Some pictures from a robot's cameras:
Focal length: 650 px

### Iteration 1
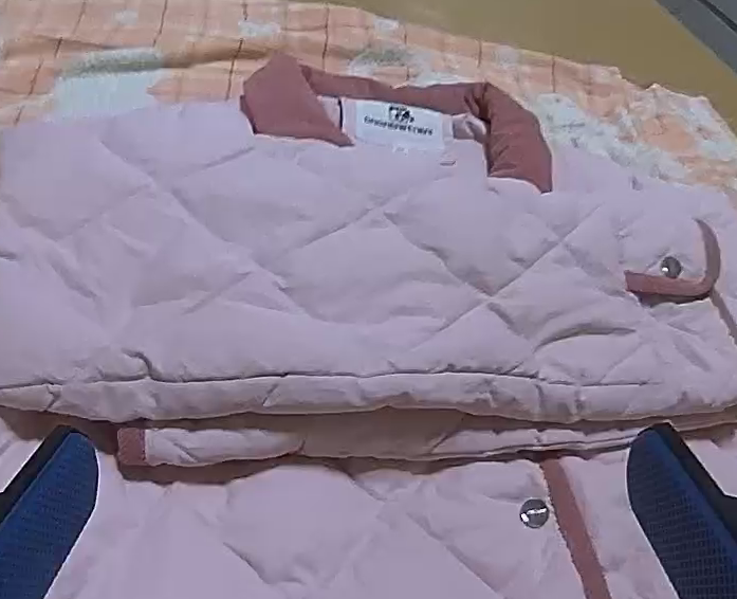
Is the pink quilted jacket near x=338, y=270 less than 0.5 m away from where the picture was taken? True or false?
true
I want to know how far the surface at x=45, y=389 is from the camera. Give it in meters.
approx. 0.235 m
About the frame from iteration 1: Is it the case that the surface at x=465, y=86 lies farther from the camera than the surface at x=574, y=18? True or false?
false
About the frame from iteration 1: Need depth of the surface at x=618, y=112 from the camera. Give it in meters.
approx. 0.631 m

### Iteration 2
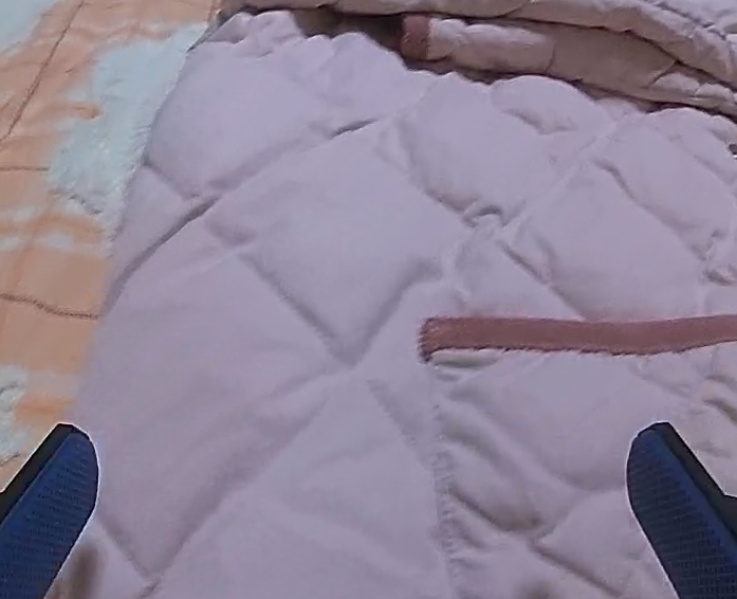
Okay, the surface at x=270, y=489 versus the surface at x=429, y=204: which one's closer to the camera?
the surface at x=270, y=489
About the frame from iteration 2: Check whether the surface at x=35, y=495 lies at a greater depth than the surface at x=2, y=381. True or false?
false
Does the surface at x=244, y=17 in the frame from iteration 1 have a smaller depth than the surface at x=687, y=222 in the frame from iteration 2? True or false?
false
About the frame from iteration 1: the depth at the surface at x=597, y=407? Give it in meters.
approx. 0.310 m
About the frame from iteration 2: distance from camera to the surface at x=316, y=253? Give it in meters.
approx. 0.185 m
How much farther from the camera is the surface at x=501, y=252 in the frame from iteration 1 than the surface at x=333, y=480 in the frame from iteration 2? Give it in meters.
0.193 m
